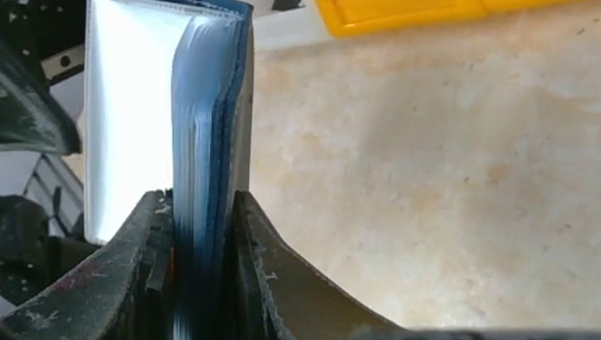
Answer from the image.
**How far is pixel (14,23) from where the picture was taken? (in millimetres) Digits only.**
260

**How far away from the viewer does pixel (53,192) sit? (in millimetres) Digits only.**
762

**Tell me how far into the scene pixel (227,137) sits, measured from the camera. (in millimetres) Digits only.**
111

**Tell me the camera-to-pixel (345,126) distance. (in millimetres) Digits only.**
452

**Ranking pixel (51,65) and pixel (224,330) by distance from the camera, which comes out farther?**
pixel (51,65)

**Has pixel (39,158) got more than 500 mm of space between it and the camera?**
yes

